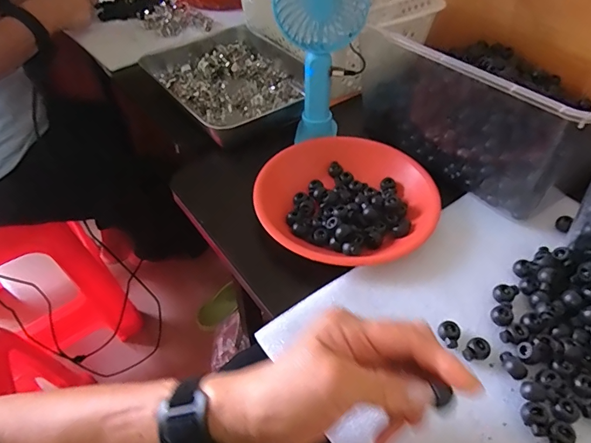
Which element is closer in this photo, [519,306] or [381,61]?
[519,306]

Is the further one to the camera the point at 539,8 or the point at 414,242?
the point at 539,8

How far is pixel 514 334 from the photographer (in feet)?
1.155

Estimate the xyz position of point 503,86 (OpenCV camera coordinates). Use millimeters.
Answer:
(180, -117, 364)

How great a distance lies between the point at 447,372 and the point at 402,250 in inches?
6.69

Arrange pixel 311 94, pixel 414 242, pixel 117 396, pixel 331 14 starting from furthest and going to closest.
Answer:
pixel 311 94
pixel 331 14
pixel 414 242
pixel 117 396

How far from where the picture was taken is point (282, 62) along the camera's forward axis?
0.691 m

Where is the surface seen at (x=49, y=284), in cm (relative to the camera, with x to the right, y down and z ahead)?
(-74.3, 19.1, 126.6)

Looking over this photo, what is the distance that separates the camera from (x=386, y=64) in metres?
0.648

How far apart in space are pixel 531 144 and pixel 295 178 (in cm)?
26.4

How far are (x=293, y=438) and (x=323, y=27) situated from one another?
0.418 m

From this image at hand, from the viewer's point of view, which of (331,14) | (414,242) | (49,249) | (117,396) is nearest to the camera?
(117,396)

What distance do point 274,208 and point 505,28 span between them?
48.2 cm

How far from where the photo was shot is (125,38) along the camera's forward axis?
782mm

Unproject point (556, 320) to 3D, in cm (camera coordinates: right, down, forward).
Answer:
(21.6, 8.2, 35.0)

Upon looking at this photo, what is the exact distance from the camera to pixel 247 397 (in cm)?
26.0

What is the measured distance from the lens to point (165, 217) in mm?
935

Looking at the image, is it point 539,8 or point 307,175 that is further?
point 539,8

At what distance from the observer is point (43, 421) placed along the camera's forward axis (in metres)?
0.294

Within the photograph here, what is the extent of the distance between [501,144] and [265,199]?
267 mm

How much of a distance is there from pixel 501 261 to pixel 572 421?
0.499ft

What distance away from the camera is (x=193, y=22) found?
0.794m

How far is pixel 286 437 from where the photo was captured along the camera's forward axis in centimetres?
25.9
